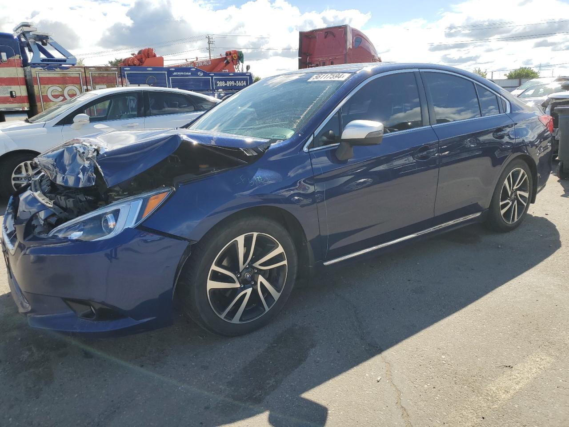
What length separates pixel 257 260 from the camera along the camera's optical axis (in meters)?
2.88

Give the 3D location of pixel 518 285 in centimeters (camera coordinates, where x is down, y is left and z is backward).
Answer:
(58, -186, -362)

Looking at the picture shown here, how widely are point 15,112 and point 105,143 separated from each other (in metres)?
8.75

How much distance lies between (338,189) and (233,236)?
2.75 feet

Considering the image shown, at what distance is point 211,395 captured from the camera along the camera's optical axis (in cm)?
239

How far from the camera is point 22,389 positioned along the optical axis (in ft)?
8.02

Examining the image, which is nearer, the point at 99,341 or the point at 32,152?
the point at 99,341

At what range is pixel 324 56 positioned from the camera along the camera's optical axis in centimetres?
1555

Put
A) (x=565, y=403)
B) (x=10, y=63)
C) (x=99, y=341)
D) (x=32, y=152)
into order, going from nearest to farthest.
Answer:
(x=565, y=403) → (x=99, y=341) → (x=32, y=152) → (x=10, y=63)

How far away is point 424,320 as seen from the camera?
3.13 metres

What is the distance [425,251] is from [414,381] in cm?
209

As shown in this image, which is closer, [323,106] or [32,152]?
[323,106]

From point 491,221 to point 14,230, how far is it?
4143 mm

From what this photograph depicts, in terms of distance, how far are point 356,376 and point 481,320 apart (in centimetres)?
112

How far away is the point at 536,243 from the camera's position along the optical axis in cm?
452

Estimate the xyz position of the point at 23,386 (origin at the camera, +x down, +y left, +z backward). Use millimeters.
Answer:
(939, 1418, -2469)

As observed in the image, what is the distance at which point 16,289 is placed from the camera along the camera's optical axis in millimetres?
2703

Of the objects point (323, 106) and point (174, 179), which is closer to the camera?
point (174, 179)

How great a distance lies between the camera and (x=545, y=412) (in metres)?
2.24

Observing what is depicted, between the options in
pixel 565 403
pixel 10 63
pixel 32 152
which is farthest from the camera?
pixel 10 63

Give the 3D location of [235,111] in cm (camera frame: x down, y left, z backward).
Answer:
(-85, 41, -380)

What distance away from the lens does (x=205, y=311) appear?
2689 mm

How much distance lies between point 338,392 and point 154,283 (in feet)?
3.78
